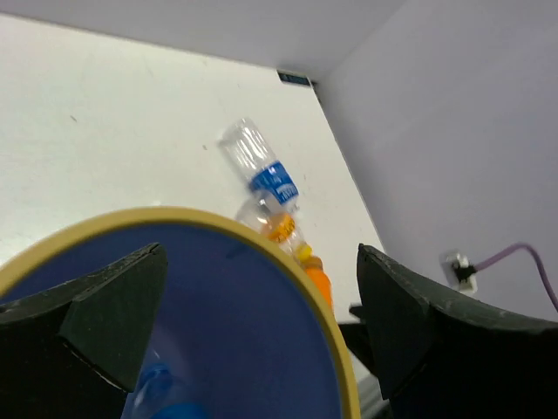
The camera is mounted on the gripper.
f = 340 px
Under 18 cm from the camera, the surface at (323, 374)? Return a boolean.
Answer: false
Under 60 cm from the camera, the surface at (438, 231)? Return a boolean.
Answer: false
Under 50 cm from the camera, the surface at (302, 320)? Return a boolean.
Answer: true
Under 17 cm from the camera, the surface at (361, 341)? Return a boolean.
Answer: false
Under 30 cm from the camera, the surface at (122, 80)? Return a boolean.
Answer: false
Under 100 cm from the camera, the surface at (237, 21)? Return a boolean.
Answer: true
